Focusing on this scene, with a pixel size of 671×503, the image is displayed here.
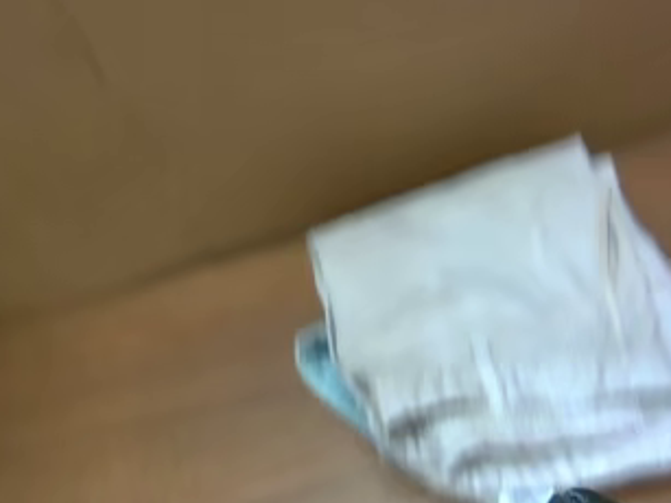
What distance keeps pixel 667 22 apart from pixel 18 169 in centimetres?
56.3

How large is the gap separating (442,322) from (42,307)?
0.464 metres

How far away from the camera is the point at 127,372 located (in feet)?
2.344

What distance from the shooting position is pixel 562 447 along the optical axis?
52.8 cm

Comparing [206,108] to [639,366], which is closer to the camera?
[639,366]

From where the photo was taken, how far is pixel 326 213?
0.751 m

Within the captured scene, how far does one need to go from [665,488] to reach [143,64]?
1.654 ft

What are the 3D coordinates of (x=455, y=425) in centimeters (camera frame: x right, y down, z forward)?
(8.2, 12.4, 52.4)

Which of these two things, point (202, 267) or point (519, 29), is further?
point (202, 267)

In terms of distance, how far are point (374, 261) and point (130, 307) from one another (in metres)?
0.302

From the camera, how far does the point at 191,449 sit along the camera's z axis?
651 millimetres

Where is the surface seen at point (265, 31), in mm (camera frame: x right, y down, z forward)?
(-55, -168, 546)

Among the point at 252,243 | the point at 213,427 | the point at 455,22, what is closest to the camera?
the point at 455,22

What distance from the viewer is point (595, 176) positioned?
61.7 centimetres

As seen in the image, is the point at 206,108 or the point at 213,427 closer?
the point at 206,108

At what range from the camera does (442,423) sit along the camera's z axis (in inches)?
20.71

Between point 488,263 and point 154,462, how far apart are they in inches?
13.82

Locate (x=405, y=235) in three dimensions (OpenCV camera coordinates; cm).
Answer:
(5.6, -1.4, 62.4)

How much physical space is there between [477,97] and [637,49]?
134 mm

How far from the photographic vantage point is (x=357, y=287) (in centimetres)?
60.3

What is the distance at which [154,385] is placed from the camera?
2.291ft

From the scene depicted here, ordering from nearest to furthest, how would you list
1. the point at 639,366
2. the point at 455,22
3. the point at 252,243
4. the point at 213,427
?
1. the point at 639,366
2. the point at 455,22
3. the point at 213,427
4. the point at 252,243

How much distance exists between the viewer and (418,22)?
0.576 meters
